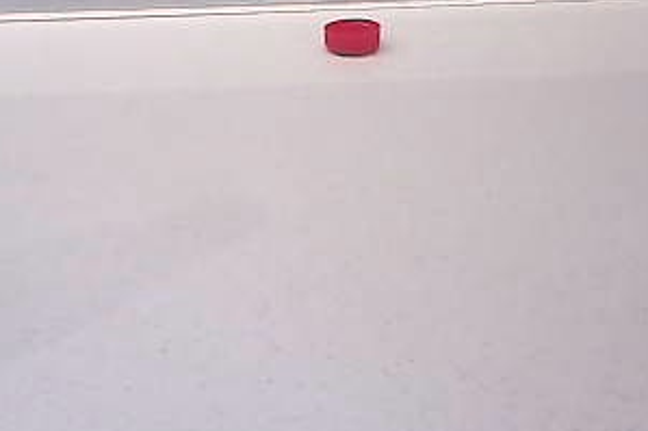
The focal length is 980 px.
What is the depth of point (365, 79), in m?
0.528
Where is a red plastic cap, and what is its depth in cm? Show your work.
Pixel: (352, 37)
Edges: (324, 37), (380, 37)
Span in pixels = 380 − 324 = 56 px
Actual span ≈ 3.2 cm
Depth = focal length × actual span ÷ span in pixels = 980 × 3.2 ÷ 56 = 56.0 cm
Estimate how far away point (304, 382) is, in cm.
30.0
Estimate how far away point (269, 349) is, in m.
0.315
